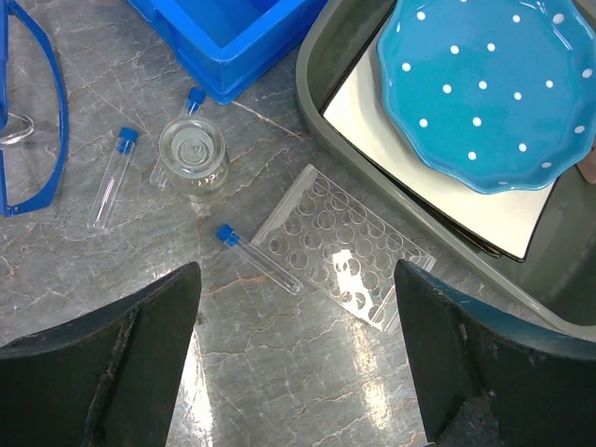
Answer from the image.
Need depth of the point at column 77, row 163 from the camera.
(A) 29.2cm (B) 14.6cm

(A)

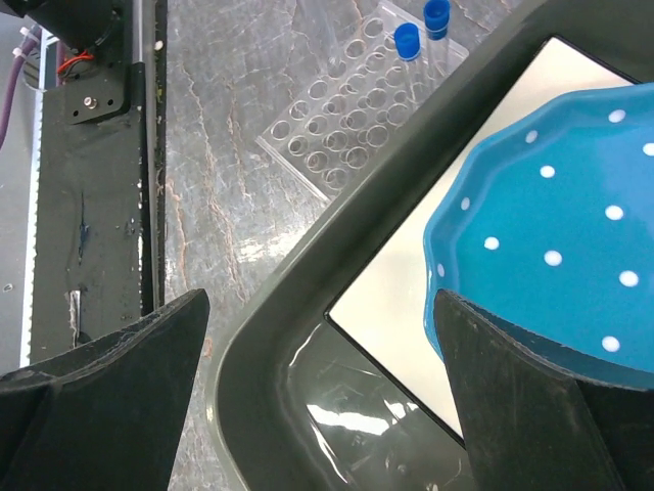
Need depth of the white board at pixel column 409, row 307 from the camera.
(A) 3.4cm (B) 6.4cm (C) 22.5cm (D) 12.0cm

(C)

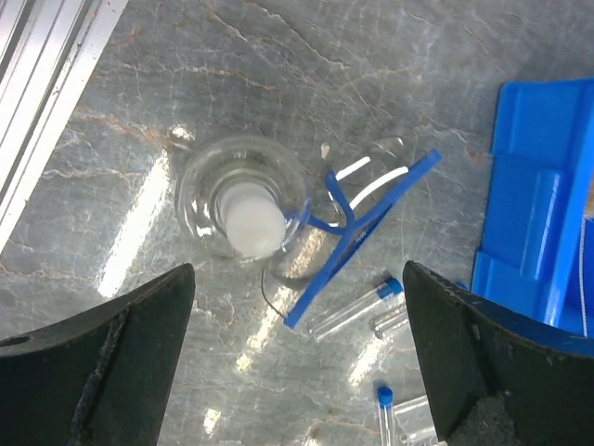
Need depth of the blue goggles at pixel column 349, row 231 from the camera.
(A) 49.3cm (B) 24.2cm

(B)

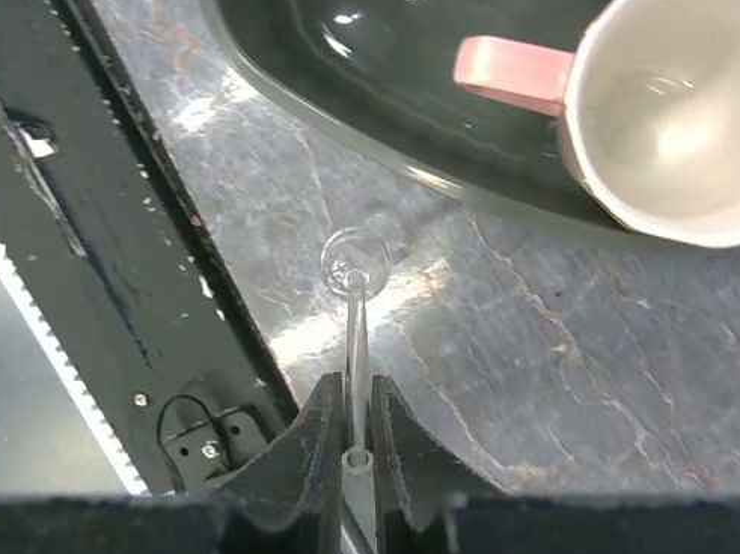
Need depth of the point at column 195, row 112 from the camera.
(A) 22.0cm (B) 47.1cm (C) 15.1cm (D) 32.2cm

(D)

